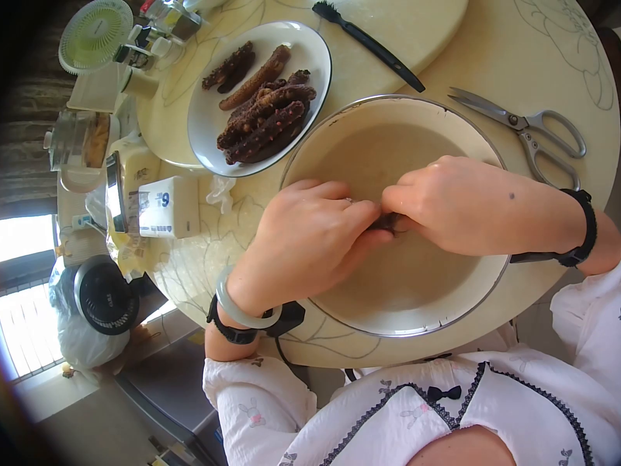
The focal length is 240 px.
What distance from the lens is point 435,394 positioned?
0.193 meters

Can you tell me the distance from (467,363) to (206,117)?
44.6 cm

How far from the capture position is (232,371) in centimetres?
24.5

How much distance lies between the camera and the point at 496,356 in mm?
186

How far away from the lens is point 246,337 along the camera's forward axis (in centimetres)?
23.3

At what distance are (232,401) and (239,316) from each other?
14.0 centimetres

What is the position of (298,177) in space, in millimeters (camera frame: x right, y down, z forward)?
(-12, -51, 213)

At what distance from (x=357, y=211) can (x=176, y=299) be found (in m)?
0.417

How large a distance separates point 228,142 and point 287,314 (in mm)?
191

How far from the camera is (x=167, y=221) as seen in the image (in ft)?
1.026

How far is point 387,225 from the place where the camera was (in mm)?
196

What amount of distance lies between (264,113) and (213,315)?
0.669ft

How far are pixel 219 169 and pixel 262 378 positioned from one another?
0.813 feet

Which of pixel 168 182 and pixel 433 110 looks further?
pixel 168 182

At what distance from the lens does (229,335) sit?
0.227 meters

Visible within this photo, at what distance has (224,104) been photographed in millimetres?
240

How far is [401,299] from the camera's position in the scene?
0.210 m

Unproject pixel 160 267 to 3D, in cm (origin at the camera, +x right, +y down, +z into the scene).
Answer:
(-32.0, 7.1, 42.7)

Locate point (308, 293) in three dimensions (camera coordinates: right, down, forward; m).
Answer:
(-0.002, 0.048, 0.185)
